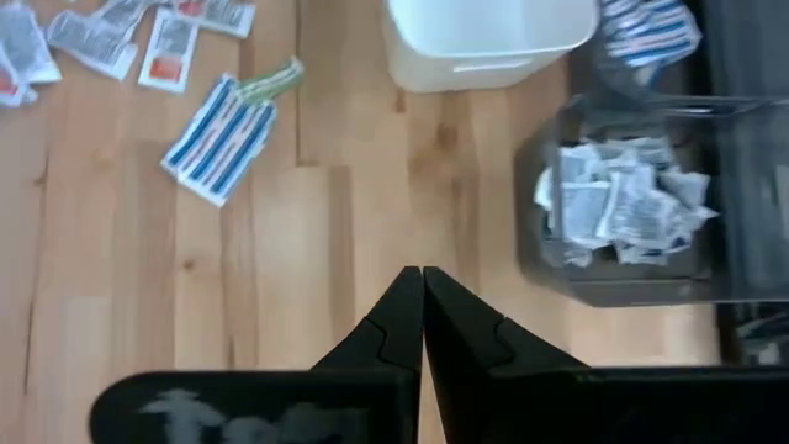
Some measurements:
Vertical direction of the blue-striped bandage packet at <210, 158> from the white packet at <174, 36> in the frame: down
To be in the horizontal centre of the wrist-camera image, the blue-striped bandage packet at <210, 158> would need to be nudged to the right.
